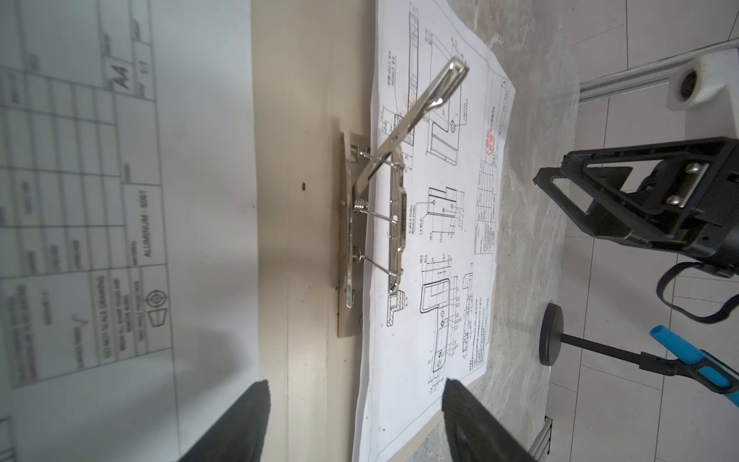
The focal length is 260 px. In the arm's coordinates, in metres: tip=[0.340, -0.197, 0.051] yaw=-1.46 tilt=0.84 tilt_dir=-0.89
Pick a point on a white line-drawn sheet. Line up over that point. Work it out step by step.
White line-drawn sheet: at (427, 340)
Spot straight below the gripper: (297, 355)
Gap right in the picture ≈ 0.114 m
Gap up in the picture ≈ -0.025 m (as if seen from straight overhead; perspective puts the point's pixel above the landing spot)
Picture right, in the arm's axes = (cos(yaw), sin(yaw)) = (cos(-1.46), sin(-1.46)) = (0.111, -0.994)
Picture up, in the arm's axes = (-sin(yaw), cos(yaw)) = (0.994, 0.111)
Move = gap right · picture right + gap up · picture up = 0.114 · (0.111, -0.994) + (-0.025) · (0.994, 0.111) = (-0.012, -0.116) m
New position = tip + move = (0.340, -0.197) + (-0.012, -0.116) = (0.328, -0.313) m
Distance to move = √((-0.012)² + (-0.116)²) = 0.117 m
Lined up already (within 0.02 m)? 0.117 ≥ 0.02, so no
